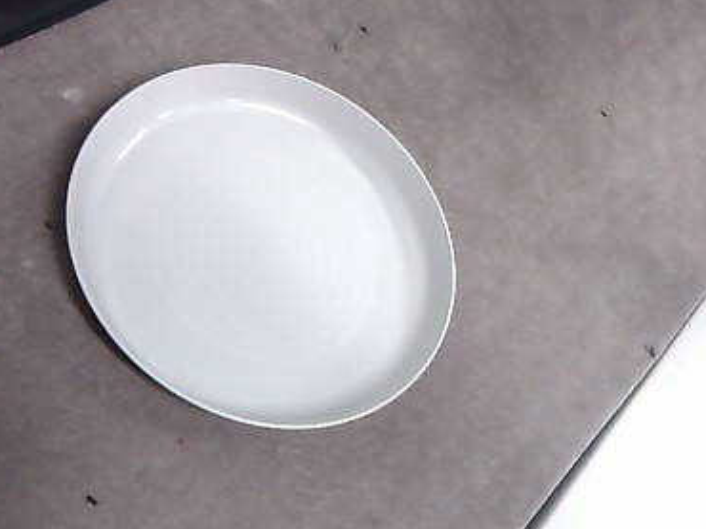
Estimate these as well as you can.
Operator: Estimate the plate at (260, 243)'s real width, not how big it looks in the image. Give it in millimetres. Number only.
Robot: 188
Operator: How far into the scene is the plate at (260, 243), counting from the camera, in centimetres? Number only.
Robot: 42.1
